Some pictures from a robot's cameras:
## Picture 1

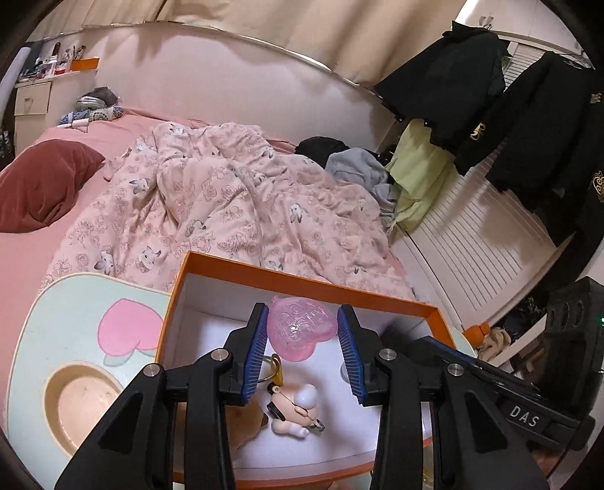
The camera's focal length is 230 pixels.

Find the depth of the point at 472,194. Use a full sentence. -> Along the camera's viewing axis, the point at 472,194 is 72.9cm out.
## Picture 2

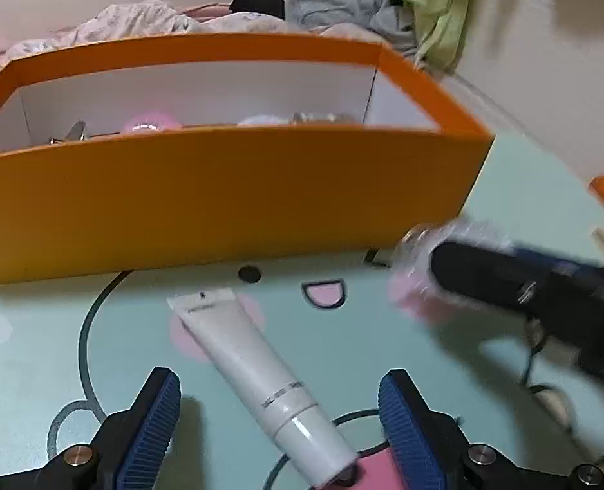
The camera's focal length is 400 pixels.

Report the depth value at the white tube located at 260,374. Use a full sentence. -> Along the camera's viewing axis, the white tube located at 260,374 is 12.0cm out.
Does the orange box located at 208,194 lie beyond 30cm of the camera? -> nope
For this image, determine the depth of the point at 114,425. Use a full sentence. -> The estimated depth of the point at 114,425 from the camera is 7.7cm.
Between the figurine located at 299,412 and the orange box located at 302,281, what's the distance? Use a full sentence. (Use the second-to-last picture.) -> Between the figurine located at 299,412 and the orange box located at 302,281, the distance is 9.3cm.
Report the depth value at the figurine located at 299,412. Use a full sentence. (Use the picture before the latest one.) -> The figurine located at 299,412 lies at roughly 12.8cm from the camera.
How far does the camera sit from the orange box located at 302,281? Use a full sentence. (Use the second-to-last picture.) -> The estimated depth of the orange box located at 302,281 from the camera is 15.9cm.
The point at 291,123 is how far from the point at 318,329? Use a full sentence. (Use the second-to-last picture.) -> Measured in 3D, the distance from the point at 318,329 to the point at 291,123 is 131.2cm.
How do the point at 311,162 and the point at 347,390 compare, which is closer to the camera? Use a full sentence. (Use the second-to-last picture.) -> Of the two, the point at 311,162 and the point at 347,390, the one nearest the camera is the point at 347,390.
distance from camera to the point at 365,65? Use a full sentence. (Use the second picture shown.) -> The point at 365,65 has a depth from the camera of 24.0cm.
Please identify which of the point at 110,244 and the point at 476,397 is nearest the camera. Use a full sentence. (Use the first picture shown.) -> Out of the point at 110,244 and the point at 476,397, closest to the camera is the point at 476,397.
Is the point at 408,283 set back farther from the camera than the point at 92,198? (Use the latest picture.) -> yep
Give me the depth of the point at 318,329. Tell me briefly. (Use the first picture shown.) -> The point at 318,329 lies at roughly 11.1cm from the camera.
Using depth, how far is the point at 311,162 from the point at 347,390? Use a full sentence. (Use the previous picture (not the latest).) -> The vector from the point at 311,162 to the point at 347,390 has a length of 107.3cm.
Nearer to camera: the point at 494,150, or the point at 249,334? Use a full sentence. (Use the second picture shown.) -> Between the point at 494,150 and the point at 249,334, the one more in the foreground is the point at 249,334.
